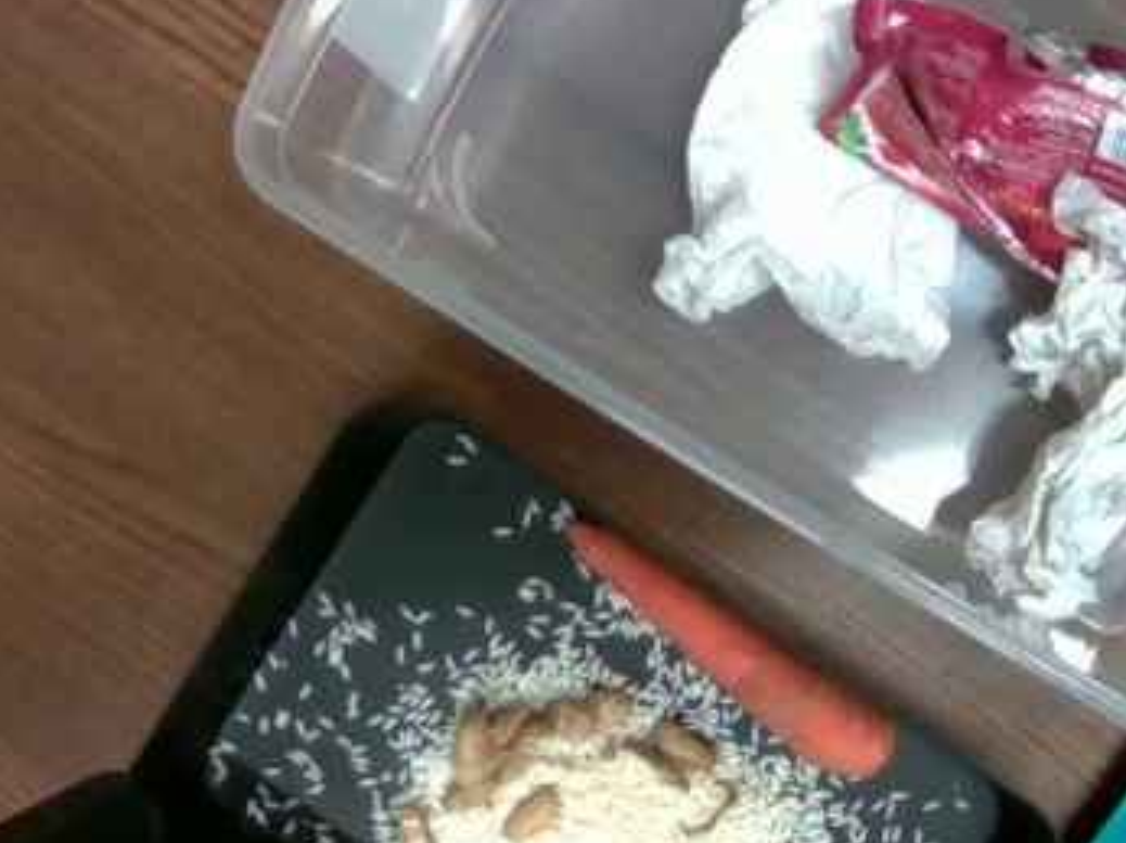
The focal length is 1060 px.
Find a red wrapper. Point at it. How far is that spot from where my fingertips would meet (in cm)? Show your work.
Where the fingertips would meet: pixel (656, 834), depth ≈ 9.5 cm
Red wrapper: pixel (984, 118), depth ≈ 30.9 cm
Forward = object depth - fingertip depth = 30.9 - 9.5 = 21.4 cm
Right of the fingertips ≈ 9.4 cm
Down from the fingertips ≈ -13.4 cm
Total distance = √(forward² + right² + down²) = √(21.4² + 9.4² + (-13.4)²) = 26.9 cm
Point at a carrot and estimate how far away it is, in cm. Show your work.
Pixel: (818, 717)
Edges: (583, 561), (883, 762)
Size in pixels = √((883 - 583)² + (762 - 561)²) = 361 px
Actual size ≈ 11.9 cm
Distance = focal length · actual size / size in pixels = 1060 · 11.9 / 361 = 34.9 cm
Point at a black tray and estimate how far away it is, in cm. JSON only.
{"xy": [421, 509], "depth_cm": 37.3}
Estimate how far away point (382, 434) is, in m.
0.374
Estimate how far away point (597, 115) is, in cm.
35.9
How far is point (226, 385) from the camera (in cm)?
37.8
